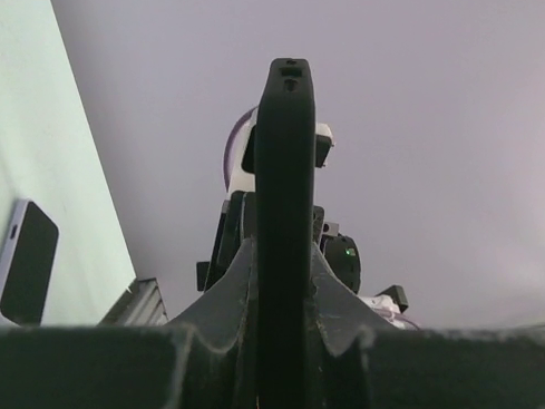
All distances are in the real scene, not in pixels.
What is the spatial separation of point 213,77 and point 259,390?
77.9 centimetres

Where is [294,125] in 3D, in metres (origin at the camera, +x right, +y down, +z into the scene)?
(0.004, -0.016, 0.086)

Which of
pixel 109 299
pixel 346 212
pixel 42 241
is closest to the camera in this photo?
pixel 42 241

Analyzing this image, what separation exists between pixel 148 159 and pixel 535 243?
2.702 feet

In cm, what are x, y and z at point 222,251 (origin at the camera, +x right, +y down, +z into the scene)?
(-3.1, 3.0, 27.8)

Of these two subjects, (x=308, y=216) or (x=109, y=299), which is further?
(x=109, y=299)

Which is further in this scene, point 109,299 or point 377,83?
point 377,83

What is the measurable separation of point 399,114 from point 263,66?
278mm

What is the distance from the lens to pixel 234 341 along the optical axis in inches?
2.64

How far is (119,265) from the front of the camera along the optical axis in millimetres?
771

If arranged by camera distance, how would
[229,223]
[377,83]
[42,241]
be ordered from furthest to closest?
[377,83] → [42,241] → [229,223]

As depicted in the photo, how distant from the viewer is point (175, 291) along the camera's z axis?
925 millimetres

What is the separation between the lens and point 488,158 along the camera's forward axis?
2.826 ft

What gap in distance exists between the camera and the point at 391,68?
32.11 inches

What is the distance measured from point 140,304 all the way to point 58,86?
0.41 metres

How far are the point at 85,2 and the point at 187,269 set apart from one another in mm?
539

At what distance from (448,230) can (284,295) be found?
0.88m

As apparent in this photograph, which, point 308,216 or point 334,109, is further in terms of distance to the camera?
point 334,109

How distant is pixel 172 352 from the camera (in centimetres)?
4.0

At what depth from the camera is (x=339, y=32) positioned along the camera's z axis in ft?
2.62

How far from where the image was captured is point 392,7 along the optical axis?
2.586 feet

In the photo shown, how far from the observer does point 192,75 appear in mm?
816

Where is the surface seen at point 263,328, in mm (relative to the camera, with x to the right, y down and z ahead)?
(-2, 27, 96)
